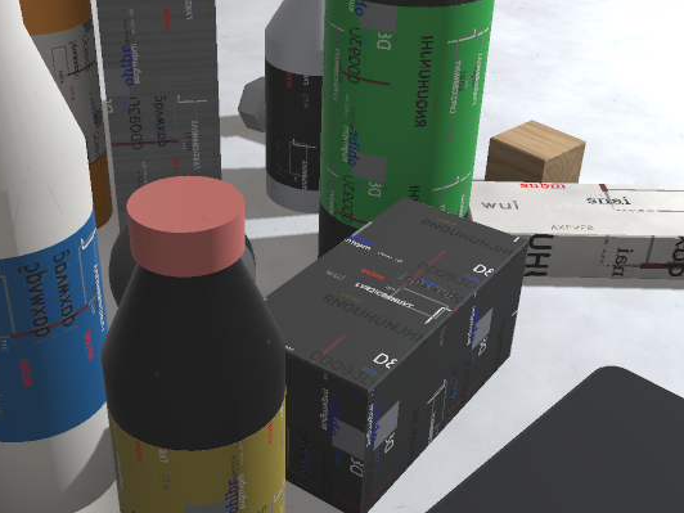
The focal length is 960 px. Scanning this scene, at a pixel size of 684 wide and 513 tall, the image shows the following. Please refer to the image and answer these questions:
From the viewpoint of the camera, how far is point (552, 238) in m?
0.49

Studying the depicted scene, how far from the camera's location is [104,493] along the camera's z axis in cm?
36.5

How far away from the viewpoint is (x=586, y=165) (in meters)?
0.62

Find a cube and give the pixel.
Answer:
[534,156]

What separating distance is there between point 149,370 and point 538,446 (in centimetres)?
19.2

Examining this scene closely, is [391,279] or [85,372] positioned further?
[391,279]

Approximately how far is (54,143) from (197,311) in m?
0.08

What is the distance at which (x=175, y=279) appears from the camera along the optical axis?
0.798 ft

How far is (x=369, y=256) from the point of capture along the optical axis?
0.40 metres

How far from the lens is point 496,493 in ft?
1.19

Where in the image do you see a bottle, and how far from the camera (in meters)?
(196, 391), 0.249 meters

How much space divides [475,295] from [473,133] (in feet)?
0.34

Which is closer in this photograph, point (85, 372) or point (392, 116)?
point (85, 372)

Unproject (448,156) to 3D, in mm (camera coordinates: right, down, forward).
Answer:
(49, -46, 443)

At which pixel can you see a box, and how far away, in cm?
[391, 345], 34.6 cm

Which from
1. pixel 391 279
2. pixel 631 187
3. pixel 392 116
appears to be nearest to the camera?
pixel 391 279

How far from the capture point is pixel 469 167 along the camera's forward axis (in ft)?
1.52

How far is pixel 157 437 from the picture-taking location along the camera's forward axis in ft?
0.84

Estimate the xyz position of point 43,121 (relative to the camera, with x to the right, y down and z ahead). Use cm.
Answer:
(-9.0, -4.1, 28.6)

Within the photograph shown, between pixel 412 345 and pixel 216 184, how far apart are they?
12.0cm
